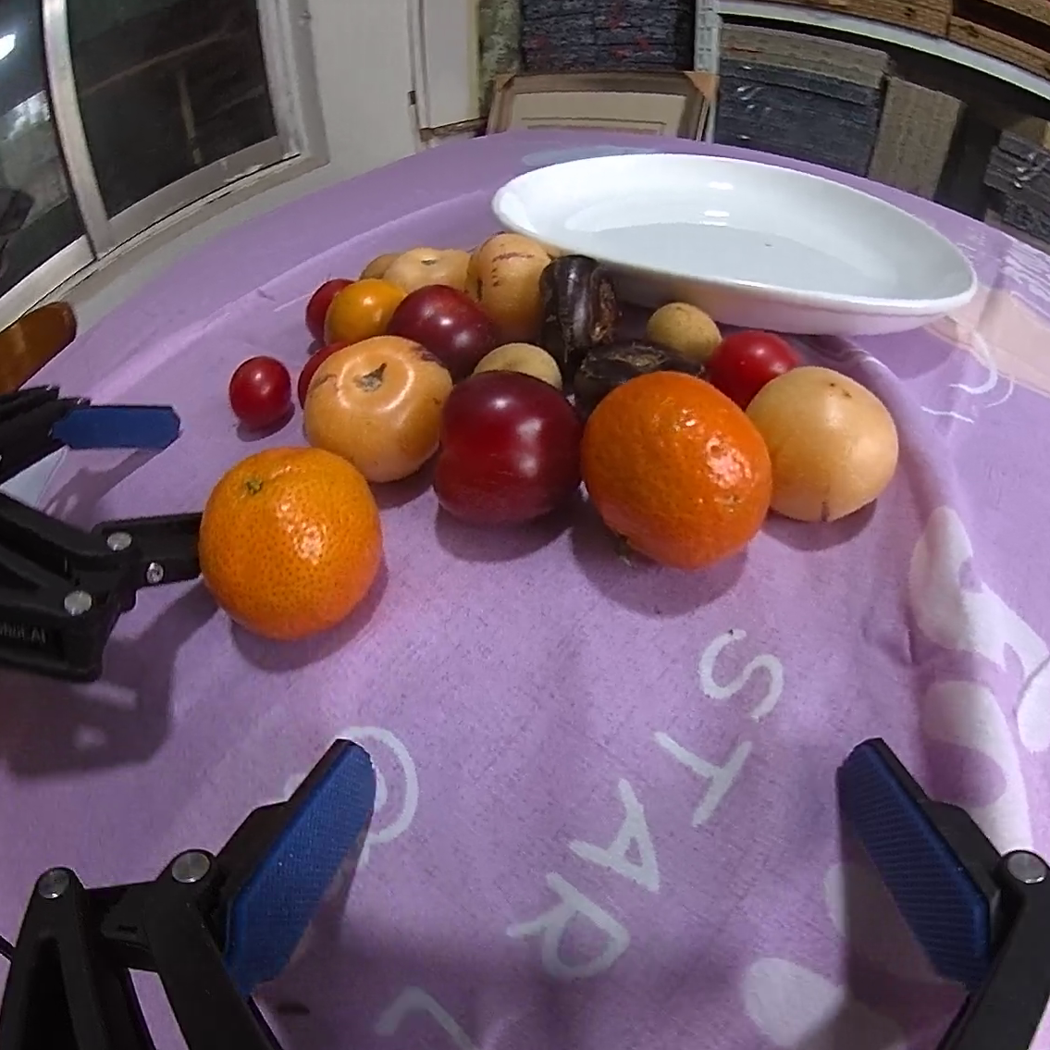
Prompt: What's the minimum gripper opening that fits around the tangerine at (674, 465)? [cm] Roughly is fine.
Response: 5 cm

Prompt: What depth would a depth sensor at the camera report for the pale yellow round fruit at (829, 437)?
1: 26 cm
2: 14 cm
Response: 2: 14 cm

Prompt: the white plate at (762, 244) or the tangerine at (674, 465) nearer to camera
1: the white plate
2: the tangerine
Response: 2: the tangerine

